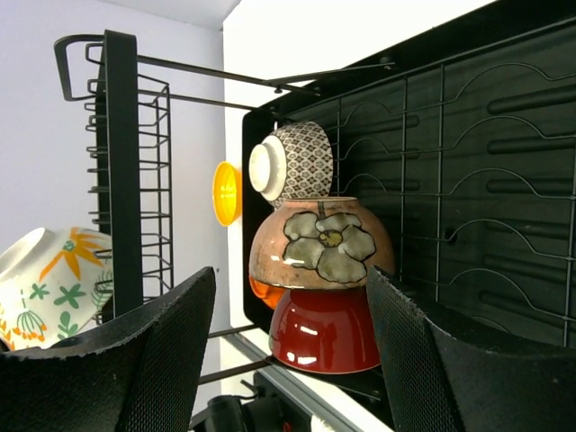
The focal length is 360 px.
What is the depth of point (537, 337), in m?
0.247
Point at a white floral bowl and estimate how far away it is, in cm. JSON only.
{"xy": [55, 278], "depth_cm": 26.3}
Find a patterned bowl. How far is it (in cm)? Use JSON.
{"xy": [291, 166], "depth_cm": 37.9}
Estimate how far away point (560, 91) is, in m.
0.225
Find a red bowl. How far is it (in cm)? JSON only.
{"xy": [320, 328], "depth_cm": 29.0}
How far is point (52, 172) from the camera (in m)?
0.687
